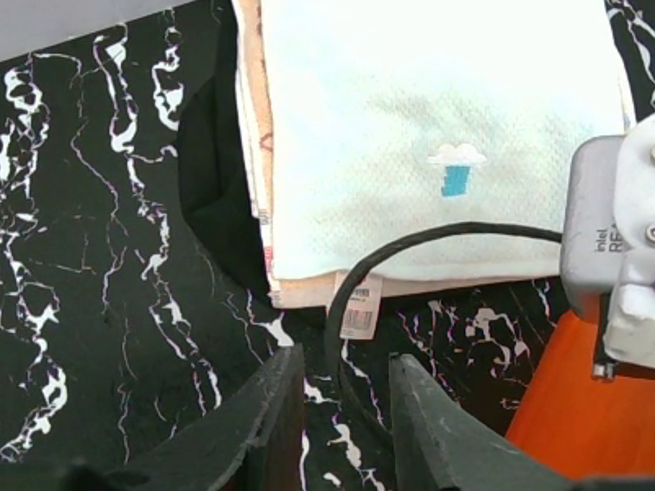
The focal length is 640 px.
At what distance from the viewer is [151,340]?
425 millimetres

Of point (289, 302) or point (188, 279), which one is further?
point (188, 279)

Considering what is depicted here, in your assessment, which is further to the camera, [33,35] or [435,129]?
[33,35]

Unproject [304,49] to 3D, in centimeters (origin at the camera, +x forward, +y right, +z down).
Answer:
(43.4, -1.5, -13.0)

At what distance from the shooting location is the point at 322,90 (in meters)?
0.431

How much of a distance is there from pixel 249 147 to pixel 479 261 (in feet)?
0.565

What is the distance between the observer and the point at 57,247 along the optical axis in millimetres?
452

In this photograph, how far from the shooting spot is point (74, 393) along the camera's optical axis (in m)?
0.416

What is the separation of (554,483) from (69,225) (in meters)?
0.438

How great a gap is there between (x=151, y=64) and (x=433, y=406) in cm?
45.2

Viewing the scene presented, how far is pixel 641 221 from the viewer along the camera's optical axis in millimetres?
146

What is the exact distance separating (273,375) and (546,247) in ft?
1.070

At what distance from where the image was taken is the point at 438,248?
1.347 ft

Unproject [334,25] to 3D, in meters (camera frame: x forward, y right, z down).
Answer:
(0.432, 0.005, -0.146)

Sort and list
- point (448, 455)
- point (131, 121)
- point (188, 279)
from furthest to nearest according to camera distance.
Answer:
1. point (131, 121)
2. point (188, 279)
3. point (448, 455)

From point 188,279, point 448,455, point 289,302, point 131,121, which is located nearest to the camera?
point 448,455

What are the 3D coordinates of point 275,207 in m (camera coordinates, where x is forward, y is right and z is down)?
(0.413, -0.033, -0.024)

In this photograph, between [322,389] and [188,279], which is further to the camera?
[188,279]

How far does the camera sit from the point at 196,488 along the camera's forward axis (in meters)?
0.070

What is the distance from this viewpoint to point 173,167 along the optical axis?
46.7 cm

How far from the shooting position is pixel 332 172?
0.421m

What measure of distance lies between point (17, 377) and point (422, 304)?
27.2 cm

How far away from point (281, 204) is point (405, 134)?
94mm
